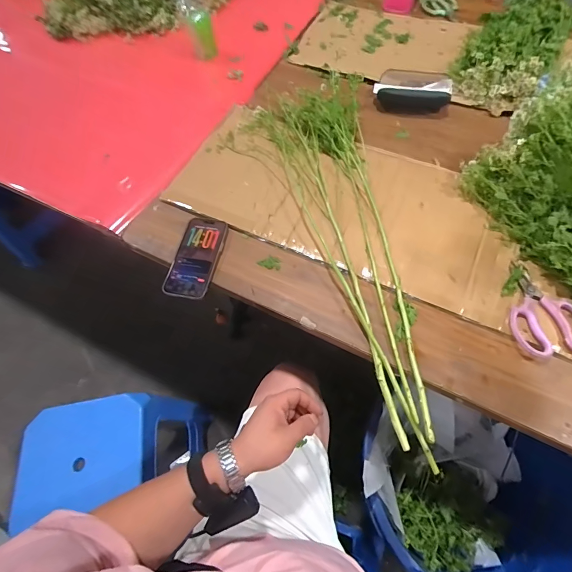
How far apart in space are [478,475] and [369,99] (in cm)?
99.8

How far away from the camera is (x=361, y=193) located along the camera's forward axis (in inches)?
26.84

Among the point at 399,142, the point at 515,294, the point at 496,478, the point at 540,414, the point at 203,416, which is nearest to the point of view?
the point at 540,414

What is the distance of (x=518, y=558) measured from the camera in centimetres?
78.8

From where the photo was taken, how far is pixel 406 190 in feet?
2.229

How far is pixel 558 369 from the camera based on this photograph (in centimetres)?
50.9

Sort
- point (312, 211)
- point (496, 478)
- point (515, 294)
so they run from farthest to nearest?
1. point (496, 478)
2. point (312, 211)
3. point (515, 294)

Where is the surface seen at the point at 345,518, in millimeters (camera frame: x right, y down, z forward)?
(183, 722, 1094)

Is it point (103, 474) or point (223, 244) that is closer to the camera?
point (223, 244)

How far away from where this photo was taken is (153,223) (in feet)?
2.298

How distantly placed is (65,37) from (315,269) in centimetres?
115.9

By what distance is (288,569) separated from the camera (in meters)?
0.378

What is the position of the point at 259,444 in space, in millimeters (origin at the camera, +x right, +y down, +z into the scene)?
(-33, 199, 445)

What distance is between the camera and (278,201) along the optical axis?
68.9 centimetres

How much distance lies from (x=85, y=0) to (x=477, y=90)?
3.769 feet

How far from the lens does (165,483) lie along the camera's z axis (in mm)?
426

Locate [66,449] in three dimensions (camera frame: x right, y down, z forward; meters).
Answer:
(-0.487, 0.362, 0.782)

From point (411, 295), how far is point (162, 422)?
1.042 meters

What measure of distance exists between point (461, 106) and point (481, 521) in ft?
3.120

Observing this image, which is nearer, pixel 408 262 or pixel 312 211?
pixel 408 262

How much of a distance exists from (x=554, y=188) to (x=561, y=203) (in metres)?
0.027

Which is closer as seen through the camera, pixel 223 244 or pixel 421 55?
pixel 223 244

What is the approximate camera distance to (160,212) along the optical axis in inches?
28.18
